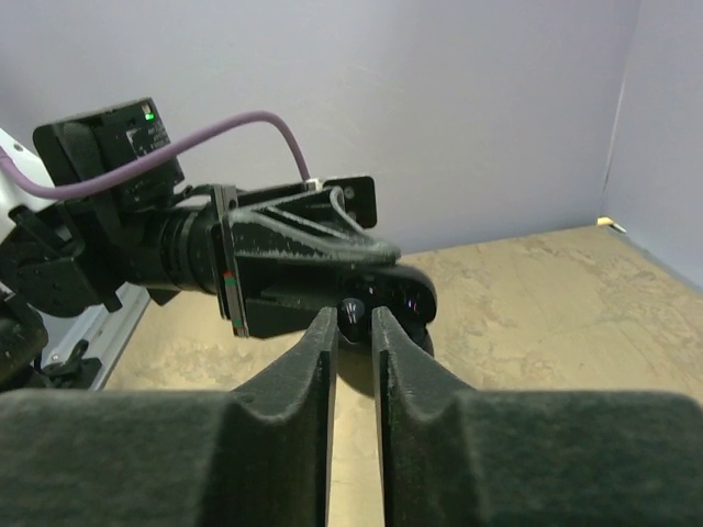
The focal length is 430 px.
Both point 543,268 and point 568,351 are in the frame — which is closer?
point 568,351

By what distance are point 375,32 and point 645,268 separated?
1.538ft

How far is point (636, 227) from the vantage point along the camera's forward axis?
643mm

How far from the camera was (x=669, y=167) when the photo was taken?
561mm

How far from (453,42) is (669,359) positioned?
45.6 cm

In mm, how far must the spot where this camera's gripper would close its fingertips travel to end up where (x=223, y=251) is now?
97

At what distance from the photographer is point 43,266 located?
0.27m

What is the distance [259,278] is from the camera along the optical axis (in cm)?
21.0

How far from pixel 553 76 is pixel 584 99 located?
0.07 metres

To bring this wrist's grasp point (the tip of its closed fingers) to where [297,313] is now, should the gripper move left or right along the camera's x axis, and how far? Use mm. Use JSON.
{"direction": "left", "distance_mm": 27}

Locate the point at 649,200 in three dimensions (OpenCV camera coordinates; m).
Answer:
(0.415, -0.098, 0.608)

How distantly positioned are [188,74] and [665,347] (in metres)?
0.64

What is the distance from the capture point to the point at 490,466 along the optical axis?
0.123ft

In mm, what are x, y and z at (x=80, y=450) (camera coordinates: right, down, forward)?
(-21, 14, 32)

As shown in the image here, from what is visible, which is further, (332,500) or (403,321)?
(332,500)

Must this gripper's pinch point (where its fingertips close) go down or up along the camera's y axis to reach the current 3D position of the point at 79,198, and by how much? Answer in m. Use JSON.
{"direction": "up", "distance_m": 0.059}

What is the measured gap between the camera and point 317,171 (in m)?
0.63

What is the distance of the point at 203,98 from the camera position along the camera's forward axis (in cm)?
56.7

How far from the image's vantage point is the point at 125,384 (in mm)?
494

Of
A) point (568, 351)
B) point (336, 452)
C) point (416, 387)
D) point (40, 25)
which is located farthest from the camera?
point (40, 25)

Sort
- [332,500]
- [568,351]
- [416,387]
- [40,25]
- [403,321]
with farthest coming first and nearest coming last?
[40,25]
[568,351]
[332,500]
[403,321]
[416,387]

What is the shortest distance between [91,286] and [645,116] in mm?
688

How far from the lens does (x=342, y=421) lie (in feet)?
1.34

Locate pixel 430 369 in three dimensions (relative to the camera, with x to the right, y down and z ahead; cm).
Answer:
(1.5, 2.1, 9.0)

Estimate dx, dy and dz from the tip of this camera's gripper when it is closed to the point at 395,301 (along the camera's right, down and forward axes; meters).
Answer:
(0.015, -0.004, 0.016)

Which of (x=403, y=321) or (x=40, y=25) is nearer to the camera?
(x=403, y=321)

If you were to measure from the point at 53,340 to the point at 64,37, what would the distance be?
0.39 metres
